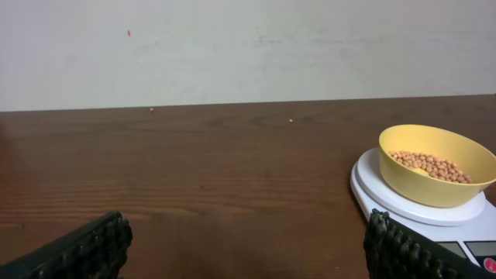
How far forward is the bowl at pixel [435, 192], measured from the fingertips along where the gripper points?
About 0.136 m, forward only.
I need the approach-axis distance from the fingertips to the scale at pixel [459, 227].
Approximately 0.130 m.
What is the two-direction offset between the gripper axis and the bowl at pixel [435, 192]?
Aligning the claw with the bowl at pixel [435, 192] in the end effector's frame takes 0.191 m to the right and 0.089 m down.
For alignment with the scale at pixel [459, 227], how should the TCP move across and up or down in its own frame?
The gripper should go 0.227 m to the right and 0.131 m down.
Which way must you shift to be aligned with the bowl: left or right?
I'm going with right.
